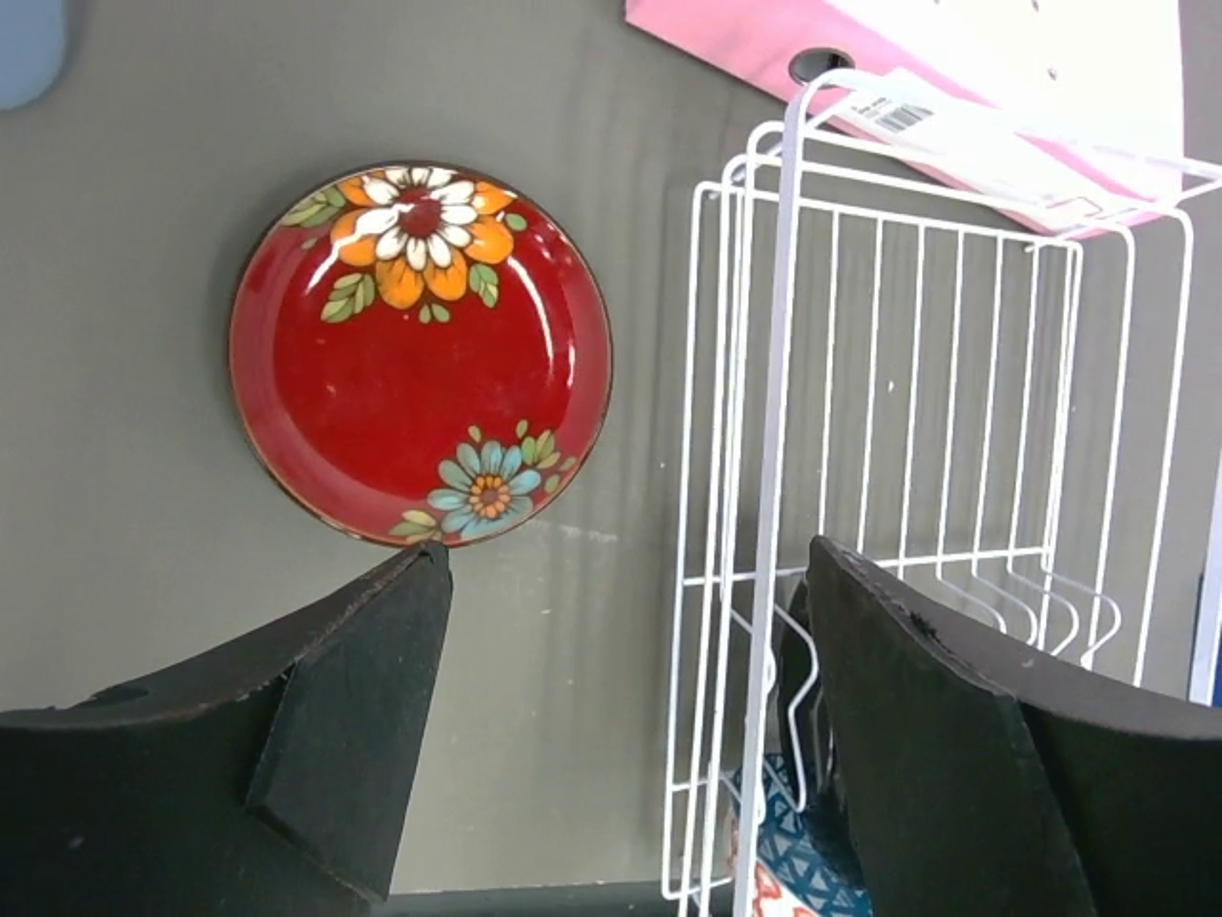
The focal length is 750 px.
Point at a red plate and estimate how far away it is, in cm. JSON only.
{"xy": [421, 350], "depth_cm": 31.6}
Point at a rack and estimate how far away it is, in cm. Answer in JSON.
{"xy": [898, 478], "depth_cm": 44.2}
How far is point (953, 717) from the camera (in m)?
0.080
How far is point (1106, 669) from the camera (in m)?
0.550
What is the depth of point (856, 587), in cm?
11.4
